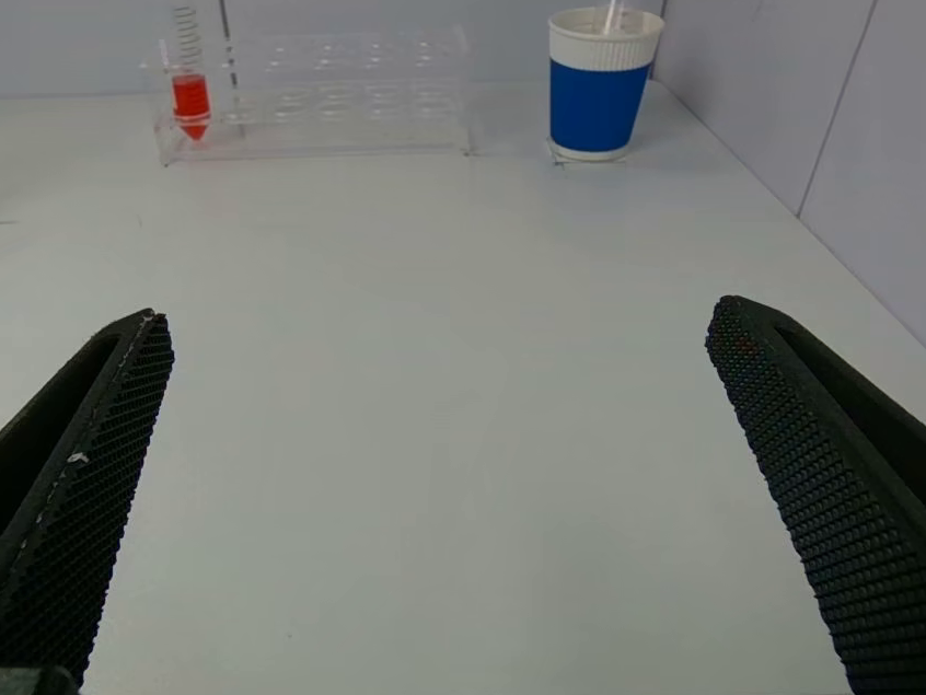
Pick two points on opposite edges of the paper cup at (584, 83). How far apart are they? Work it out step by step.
True size ≈ 6.2 cm
Edges: (551, 83), (644, 83)
Apparent size = 644 - 551 = 93 px
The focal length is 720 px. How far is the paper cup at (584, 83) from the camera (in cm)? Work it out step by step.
Distance = focal length * true size / apparent size = 720 * 6.2 / 93 = 48.0 cm
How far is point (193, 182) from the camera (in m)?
0.517
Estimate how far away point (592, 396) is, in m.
0.320
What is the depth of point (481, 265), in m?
0.413
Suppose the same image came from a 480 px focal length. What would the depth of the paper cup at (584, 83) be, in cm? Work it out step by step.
Distance = focal length * true size / apparent size = 480 * 6.2 / 93 = 32.0 cm
